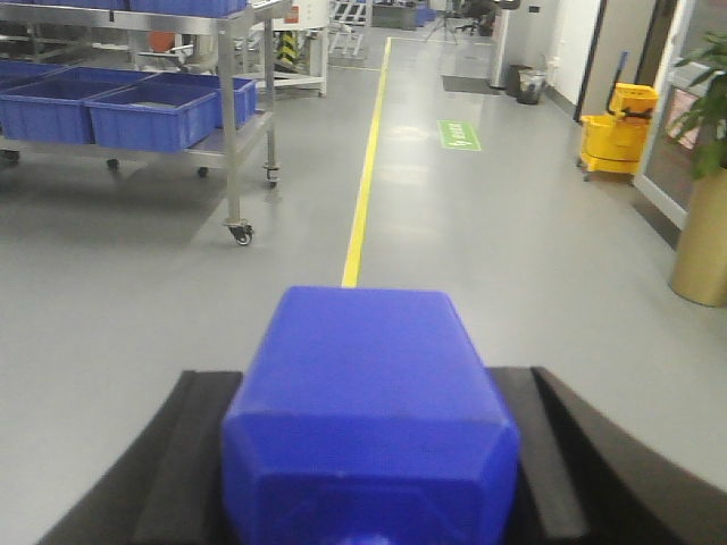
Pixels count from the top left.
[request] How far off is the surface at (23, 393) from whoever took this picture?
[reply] 1.50 m.
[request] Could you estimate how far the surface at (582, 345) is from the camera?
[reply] 1.83 m.
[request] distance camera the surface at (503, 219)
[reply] 2.71 m.
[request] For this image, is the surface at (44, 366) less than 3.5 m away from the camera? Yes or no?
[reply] Yes.
